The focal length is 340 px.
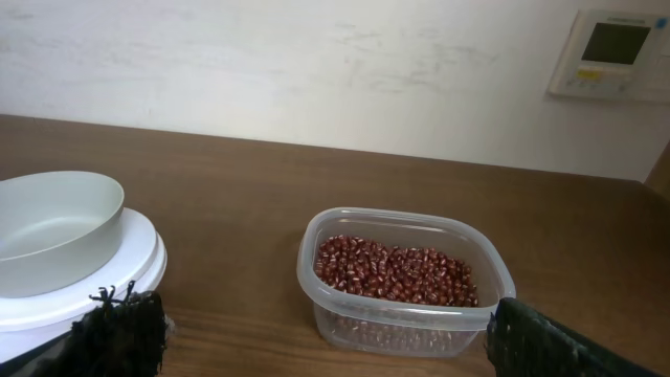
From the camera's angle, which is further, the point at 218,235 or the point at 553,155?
the point at 553,155

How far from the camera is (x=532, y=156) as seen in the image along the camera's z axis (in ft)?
2.028

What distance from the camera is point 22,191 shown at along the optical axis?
0.948 feet

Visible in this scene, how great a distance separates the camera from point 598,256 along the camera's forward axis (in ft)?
1.363

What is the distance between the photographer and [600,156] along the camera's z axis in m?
0.611

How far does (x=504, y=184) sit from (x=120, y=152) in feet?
2.047

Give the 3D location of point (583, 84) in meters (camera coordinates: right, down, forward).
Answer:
(0.407, -0.168, 0.545)

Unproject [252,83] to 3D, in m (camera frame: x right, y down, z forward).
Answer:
(-0.135, -0.178, 0.578)

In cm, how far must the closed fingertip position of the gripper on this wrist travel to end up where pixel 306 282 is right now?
14.6

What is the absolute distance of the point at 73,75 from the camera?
23.00 inches

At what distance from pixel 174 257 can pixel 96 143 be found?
0.338 m

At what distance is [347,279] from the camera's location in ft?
0.885

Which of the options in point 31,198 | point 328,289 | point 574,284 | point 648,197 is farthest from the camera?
point 648,197

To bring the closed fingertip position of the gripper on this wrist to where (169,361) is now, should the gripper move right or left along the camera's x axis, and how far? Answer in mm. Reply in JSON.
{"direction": "left", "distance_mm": 121}

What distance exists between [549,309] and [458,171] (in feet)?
0.979

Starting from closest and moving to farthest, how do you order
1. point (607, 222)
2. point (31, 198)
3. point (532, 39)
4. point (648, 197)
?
point (31, 198)
point (607, 222)
point (532, 39)
point (648, 197)

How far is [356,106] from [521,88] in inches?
10.85

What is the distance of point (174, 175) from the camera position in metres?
0.489

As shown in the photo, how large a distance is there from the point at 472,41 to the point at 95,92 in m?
0.646

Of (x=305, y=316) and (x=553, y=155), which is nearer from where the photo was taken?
(x=305, y=316)

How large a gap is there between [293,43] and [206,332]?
17.46 inches

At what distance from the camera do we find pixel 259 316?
293 mm

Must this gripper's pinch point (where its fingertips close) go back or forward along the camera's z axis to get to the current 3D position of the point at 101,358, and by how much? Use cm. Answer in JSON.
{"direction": "back", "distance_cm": 2.6}

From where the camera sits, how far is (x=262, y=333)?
279 mm

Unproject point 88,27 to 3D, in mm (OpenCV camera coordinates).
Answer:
(-396, -260, 547)

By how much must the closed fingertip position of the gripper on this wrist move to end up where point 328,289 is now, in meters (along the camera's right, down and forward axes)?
(-0.002, 0.034, 0.135)
